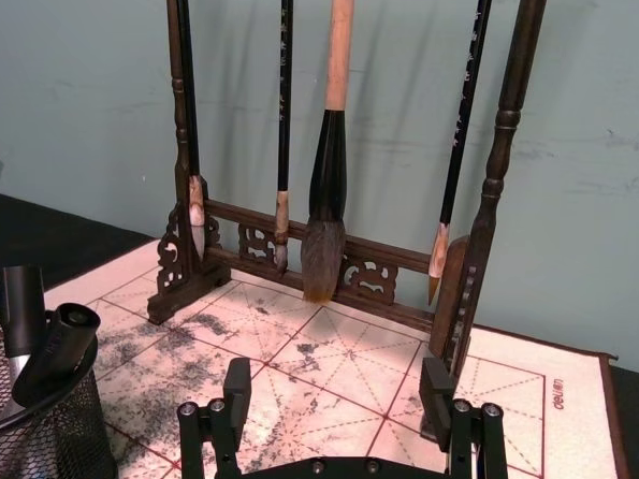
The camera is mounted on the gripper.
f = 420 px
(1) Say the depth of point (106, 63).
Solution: 49.5 cm.
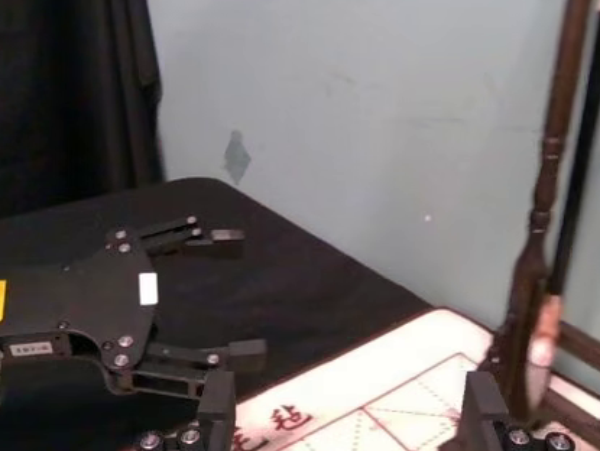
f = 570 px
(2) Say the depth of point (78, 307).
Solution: 28.5 cm.
